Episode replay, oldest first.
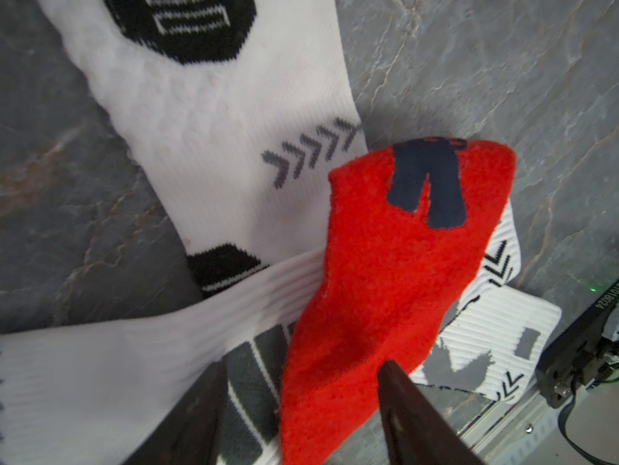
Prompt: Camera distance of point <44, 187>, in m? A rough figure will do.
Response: Approx. 0.08 m.

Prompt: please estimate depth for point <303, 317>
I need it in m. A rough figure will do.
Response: Approx. 0.10 m.

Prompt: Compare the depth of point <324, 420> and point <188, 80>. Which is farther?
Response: Point <324, 420>.

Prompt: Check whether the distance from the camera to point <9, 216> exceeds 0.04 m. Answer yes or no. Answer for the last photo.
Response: Yes.

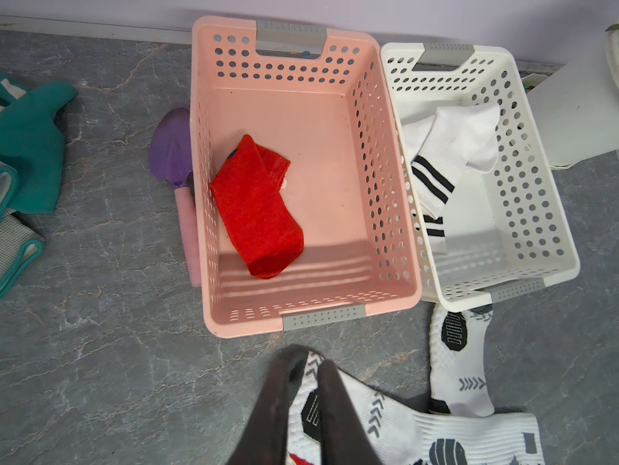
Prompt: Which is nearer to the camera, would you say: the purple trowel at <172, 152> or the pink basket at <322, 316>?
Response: The pink basket.

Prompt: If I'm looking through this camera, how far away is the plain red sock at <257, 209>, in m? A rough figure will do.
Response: Approx. 0.29 m.

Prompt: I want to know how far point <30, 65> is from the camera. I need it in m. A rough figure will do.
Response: Approx. 0.29 m.

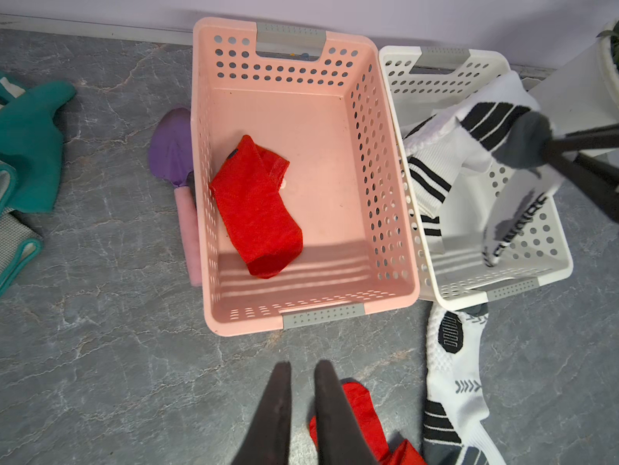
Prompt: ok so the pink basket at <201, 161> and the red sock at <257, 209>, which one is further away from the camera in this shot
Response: The red sock.

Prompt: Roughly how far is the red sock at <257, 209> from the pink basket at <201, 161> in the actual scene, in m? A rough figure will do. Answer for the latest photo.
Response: Approx. 0.08 m.

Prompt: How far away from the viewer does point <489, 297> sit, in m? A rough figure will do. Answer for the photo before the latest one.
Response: Approx. 0.29 m.

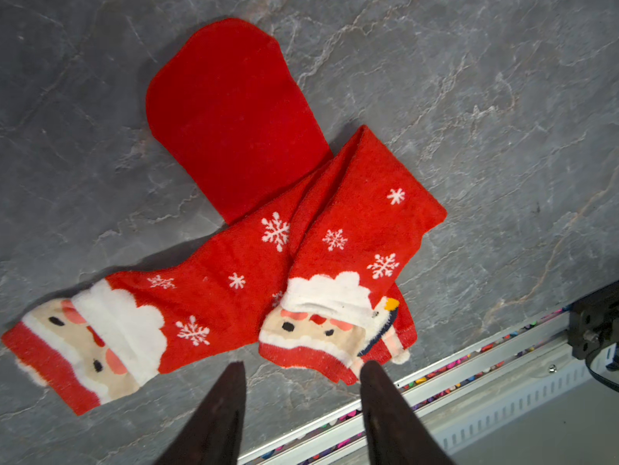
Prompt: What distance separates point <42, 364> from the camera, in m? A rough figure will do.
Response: Approx. 0.15 m.

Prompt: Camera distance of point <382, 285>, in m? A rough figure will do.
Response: Approx. 0.19 m.

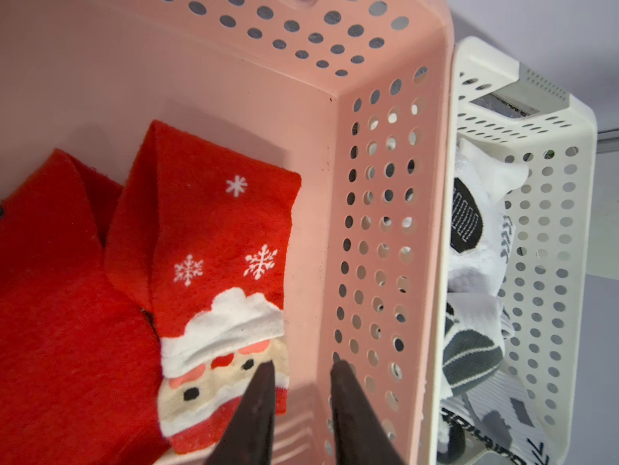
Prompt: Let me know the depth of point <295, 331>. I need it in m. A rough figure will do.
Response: Approx. 0.19 m.

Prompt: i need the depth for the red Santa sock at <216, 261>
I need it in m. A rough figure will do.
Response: Approx. 0.14 m.

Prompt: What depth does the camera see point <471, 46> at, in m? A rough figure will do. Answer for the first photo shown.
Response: Approx. 0.13 m.

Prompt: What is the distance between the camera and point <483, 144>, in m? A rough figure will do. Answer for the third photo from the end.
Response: Approx. 0.26 m.

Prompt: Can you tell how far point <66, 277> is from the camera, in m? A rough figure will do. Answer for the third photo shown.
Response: Approx. 0.26 m.

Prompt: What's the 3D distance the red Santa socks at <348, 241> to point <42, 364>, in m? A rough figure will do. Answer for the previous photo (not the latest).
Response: Approx. 0.20 m.

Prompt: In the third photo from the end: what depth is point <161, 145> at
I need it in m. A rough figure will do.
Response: Approx. 0.29 m.

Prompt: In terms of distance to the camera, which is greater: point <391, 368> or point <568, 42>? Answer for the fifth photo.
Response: Point <568, 42>.

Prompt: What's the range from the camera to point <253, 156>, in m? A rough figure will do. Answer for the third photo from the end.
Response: Approx. 0.30 m.

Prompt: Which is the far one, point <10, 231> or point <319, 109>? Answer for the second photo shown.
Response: Point <319, 109>.

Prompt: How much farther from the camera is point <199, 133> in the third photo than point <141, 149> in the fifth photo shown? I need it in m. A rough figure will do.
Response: 0.13 m.

